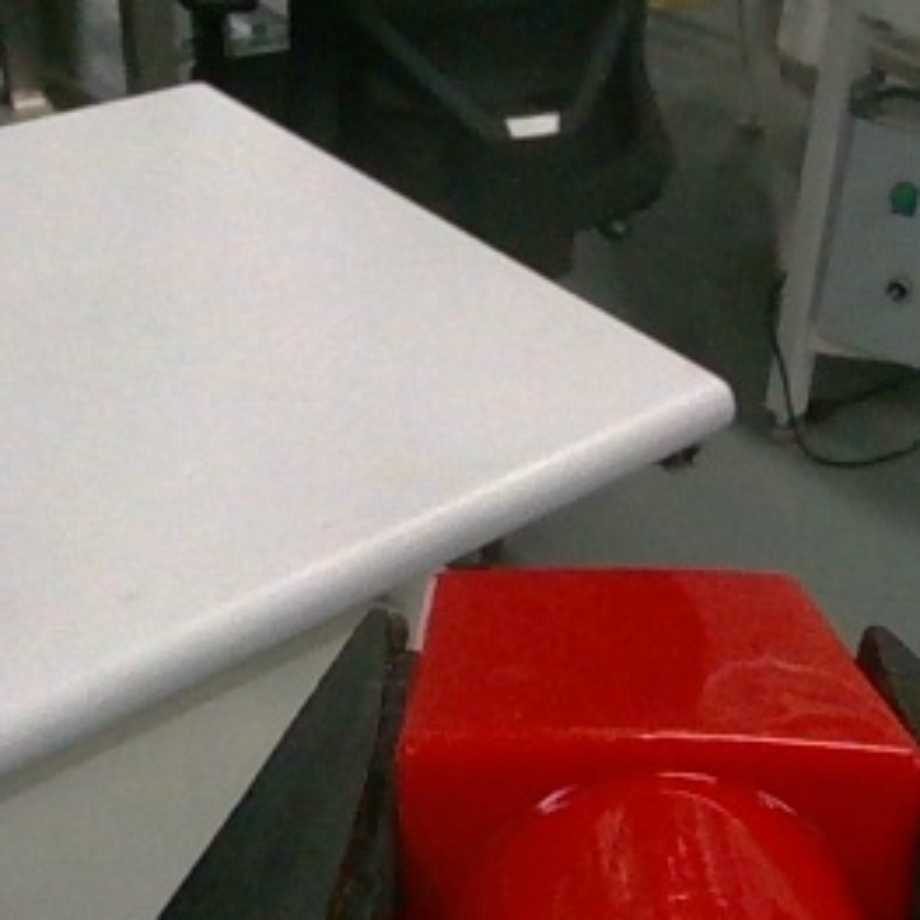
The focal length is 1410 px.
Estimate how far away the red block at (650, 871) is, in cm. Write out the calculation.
Actual span ~ 2.8 cm
Edges: (404, 871), (911, 871)
Apparent span = 911 - 404 = 507 px
Depth = focal length * actual span / apparent span = 1410 * 2.8 / 507 = 7.8 cm
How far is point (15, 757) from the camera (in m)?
0.447
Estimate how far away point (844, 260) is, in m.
1.790
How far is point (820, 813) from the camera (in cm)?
8.3
